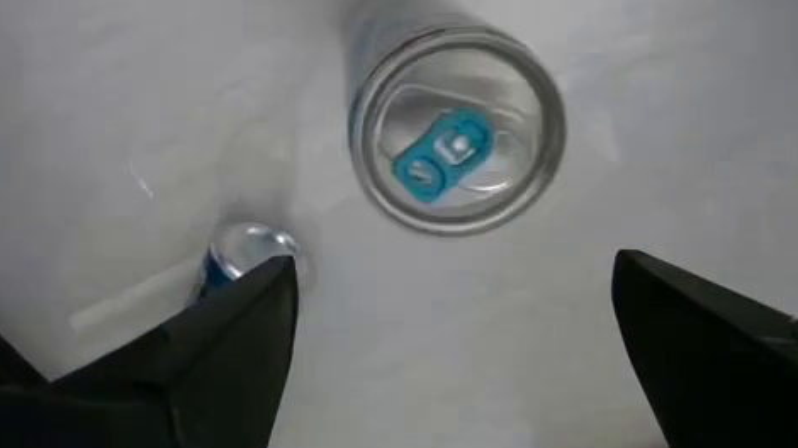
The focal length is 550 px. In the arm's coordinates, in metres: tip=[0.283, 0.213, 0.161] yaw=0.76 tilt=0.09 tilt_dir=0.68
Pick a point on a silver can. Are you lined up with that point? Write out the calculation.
Silver can: at (459, 117)
Going straight down, the gripper lands at: (435, 227)
Gap right in the image ≈ 0.004 m
Gap up in the image ≈ 0.028 m
Image right, in the arm's axes = (cos(yaw), sin(yaw)) = (cos(0.76), sin(0.76)) = (0.725, 0.689)
Image up, in the arm's axes = (-sin(yaw), cos(yaw)) = (-0.689, 0.725)
Move = gap right · image right + gap up · image up = 0.004 · (0.725, 0.689) + 0.028 · (-0.689, 0.725) = (-0.016, 0.023) m
Goal = tip + move = (0.283, 0.213) + (-0.016, 0.023) = (0.267, 0.236) m
Distance to move = √((-0.016)² + 0.023²) = 0.028 m
Lined up (within 0.02 m)? 0.028 ≥ 0.02, so no
